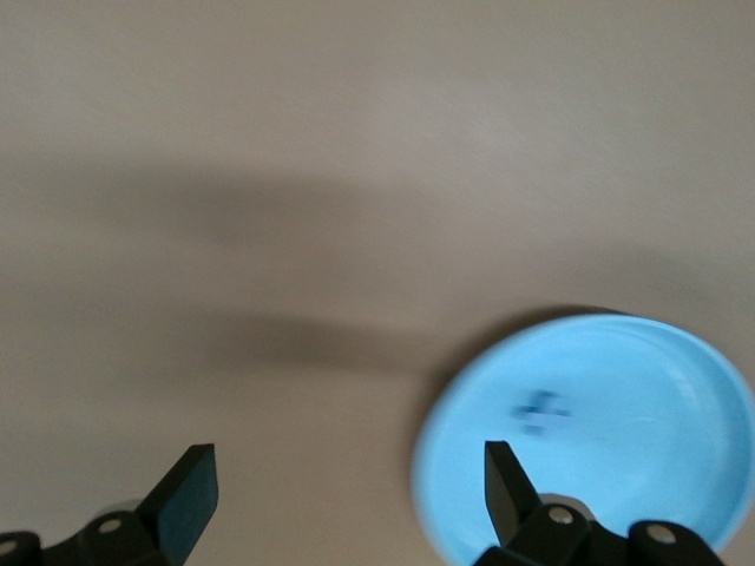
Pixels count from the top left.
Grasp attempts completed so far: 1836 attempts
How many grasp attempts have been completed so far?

1836 grasp attempts have been completed so far.

Along the gripper's pointing direction, would the spot at x=542, y=413 lie beyond a 5 cm advance? Yes or no?

yes

What side-to-side motion aligns the claw with the spot at x=542, y=413 (centimeters)? Tell me briefly.

It comes to 10.9 cm right.

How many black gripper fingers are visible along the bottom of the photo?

Two

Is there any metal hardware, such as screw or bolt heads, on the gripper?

Yes, there are metal screw or bolt heads on it.

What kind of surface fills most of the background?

A plain beige-grey surface

